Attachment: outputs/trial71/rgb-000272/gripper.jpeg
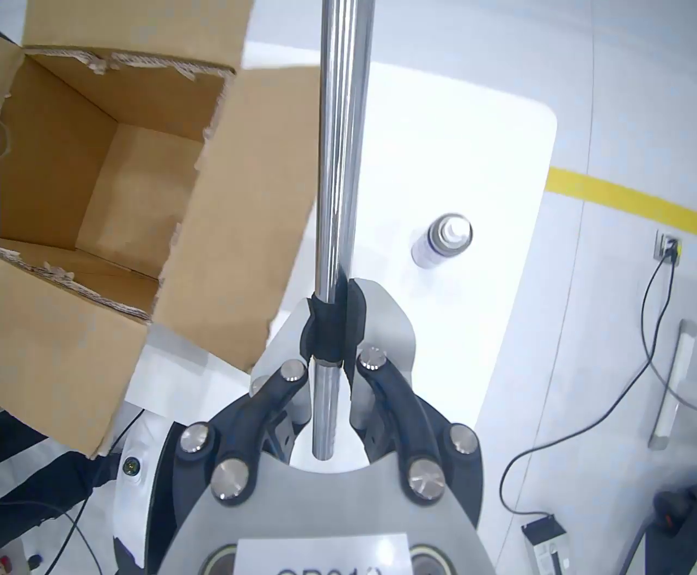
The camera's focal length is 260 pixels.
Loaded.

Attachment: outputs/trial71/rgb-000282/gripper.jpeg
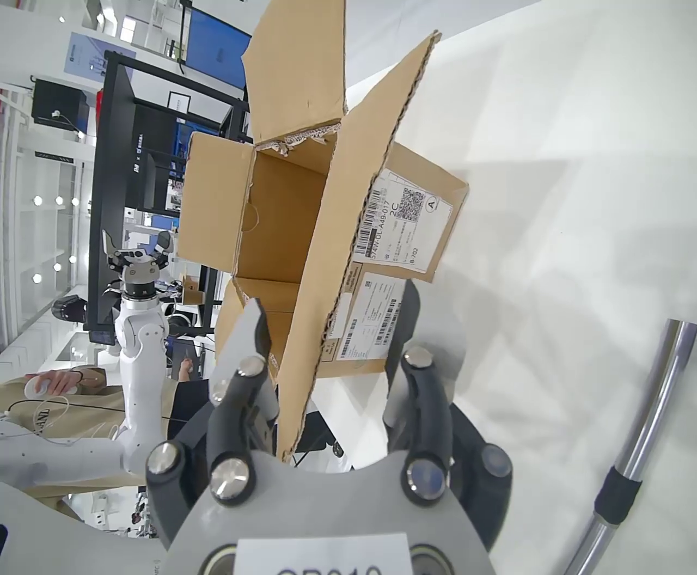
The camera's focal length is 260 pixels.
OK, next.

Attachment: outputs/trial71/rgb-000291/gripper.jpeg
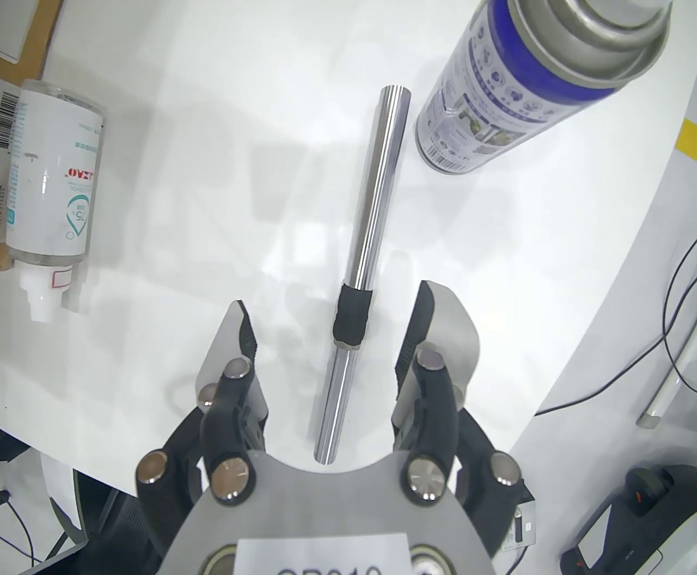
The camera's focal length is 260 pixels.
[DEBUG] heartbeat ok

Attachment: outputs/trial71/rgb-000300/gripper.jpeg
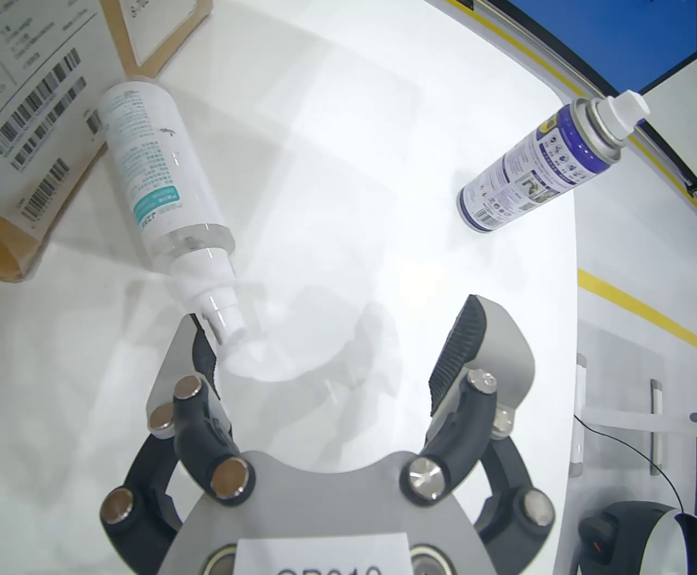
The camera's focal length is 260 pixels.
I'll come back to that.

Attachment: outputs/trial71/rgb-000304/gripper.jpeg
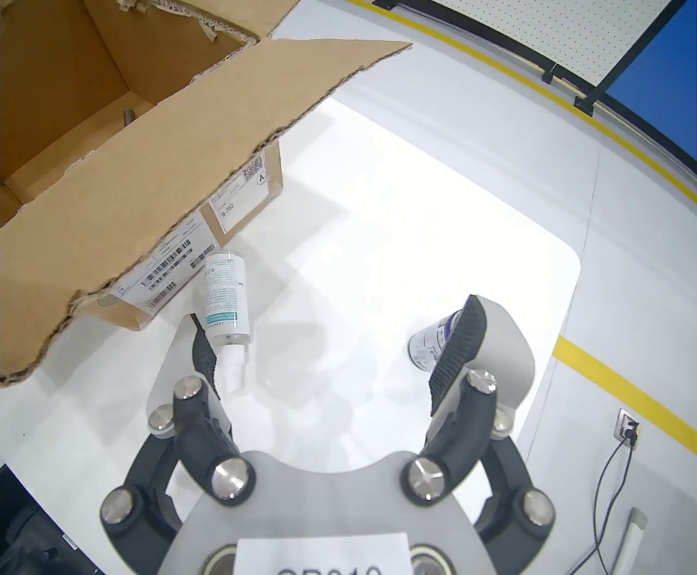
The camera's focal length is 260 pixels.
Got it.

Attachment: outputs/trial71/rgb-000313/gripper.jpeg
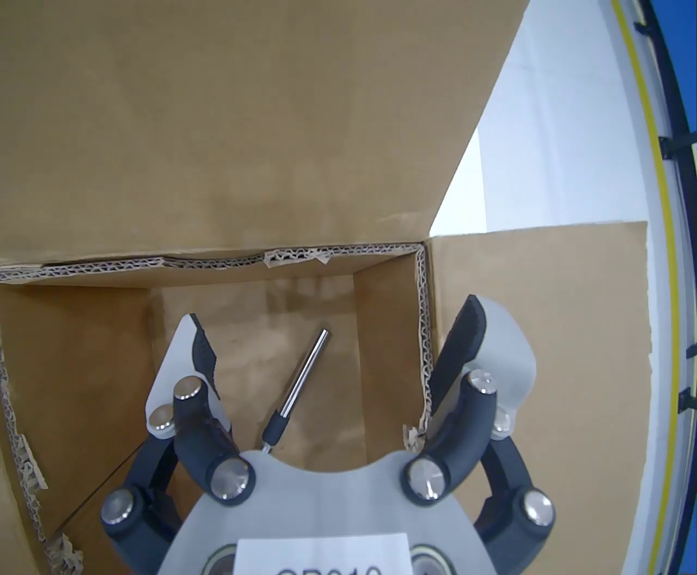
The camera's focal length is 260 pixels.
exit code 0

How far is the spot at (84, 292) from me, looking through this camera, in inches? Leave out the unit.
7.0
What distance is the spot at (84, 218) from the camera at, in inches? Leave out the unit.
4.1
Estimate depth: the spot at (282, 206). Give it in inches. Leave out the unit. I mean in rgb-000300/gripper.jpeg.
6.8
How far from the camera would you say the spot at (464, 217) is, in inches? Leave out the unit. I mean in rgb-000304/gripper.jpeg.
13.7
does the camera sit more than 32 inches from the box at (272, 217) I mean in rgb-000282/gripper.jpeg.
No
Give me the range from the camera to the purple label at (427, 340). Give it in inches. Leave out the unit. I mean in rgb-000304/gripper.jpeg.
9.6
